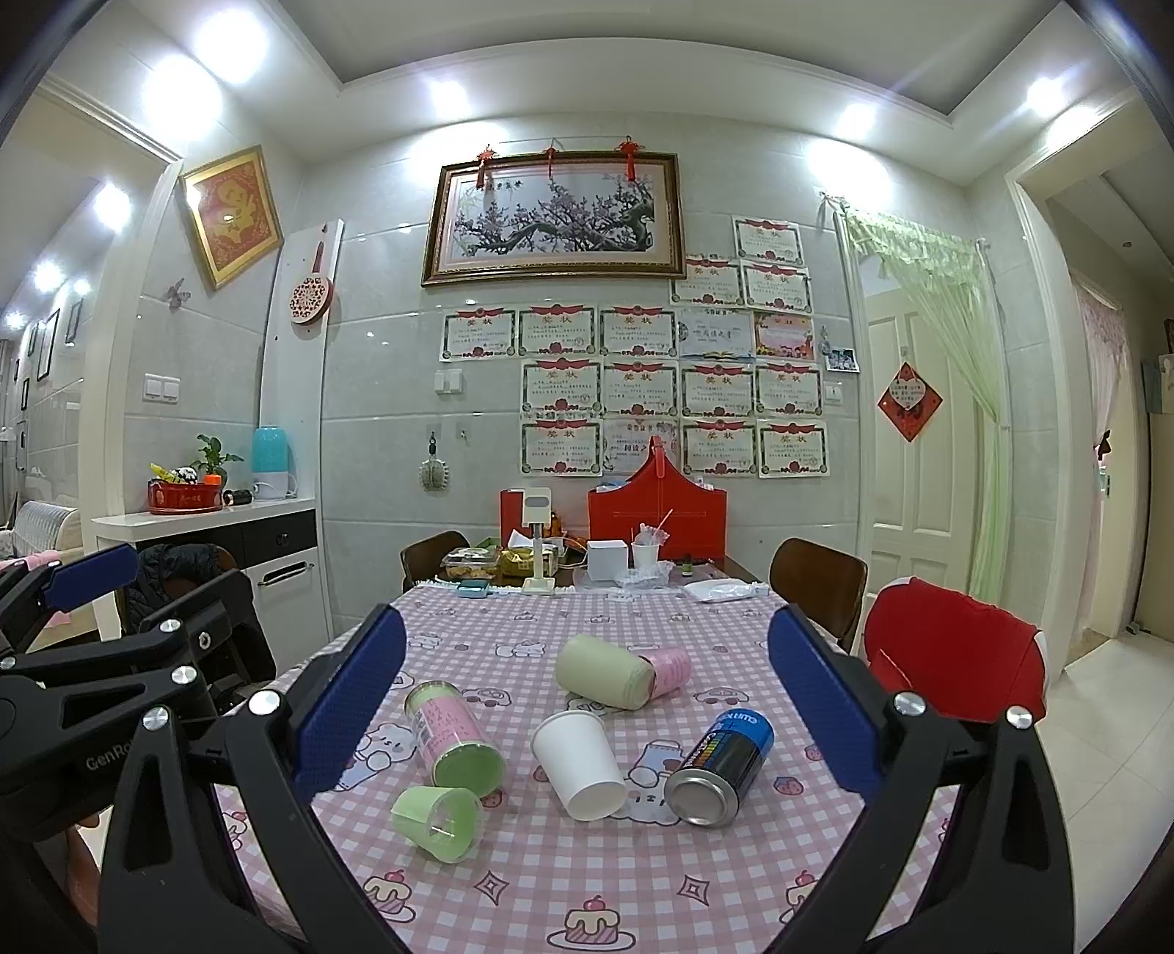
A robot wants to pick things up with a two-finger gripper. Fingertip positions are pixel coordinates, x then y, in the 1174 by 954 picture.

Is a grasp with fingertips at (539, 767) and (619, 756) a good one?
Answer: Yes

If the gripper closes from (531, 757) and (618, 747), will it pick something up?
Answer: Yes

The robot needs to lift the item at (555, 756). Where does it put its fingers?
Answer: [[536, 773], [624, 760]]

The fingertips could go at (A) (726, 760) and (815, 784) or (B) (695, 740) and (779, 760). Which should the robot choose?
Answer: B

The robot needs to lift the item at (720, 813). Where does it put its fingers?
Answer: [[679, 760], [773, 773]]

